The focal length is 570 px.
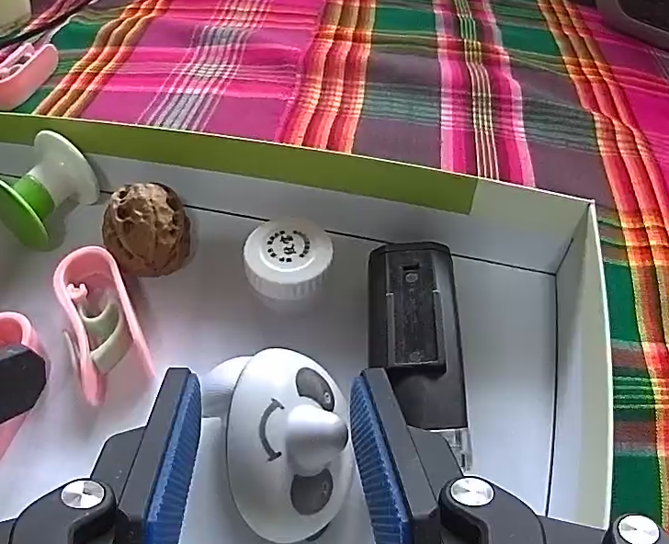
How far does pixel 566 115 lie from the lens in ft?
0.815

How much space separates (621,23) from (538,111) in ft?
0.464

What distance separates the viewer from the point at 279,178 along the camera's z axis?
18.1cm

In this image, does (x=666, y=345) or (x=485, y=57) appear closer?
(x=666, y=345)

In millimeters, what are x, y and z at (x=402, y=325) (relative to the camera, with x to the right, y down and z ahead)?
(18, 14, 149)

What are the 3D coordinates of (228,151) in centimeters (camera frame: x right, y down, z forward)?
(-3.4, -3.9, 17.8)

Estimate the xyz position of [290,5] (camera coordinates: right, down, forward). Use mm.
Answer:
(-24, -163, 319)

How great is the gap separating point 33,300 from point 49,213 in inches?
1.21

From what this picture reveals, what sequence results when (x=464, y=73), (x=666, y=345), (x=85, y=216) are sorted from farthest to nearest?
(x=464, y=73) > (x=85, y=216) > (x=666, y=345)

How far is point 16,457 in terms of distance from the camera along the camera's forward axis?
0.139 m

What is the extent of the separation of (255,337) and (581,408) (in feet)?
0.316

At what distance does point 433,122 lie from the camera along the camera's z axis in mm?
242

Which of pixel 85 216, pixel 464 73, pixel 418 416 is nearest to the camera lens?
pixel 418 416

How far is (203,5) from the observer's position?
31.8 cm

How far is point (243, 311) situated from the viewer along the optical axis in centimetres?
17.5

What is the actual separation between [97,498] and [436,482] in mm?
52

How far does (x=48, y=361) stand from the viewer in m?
0.158

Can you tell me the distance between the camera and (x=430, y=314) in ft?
0.491

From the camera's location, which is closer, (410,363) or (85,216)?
(410,363)

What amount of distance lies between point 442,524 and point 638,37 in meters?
0.353

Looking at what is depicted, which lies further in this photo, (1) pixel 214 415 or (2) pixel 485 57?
(2) pixel 485 57

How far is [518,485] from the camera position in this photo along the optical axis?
140mm

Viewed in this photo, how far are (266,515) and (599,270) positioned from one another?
10.5 cm
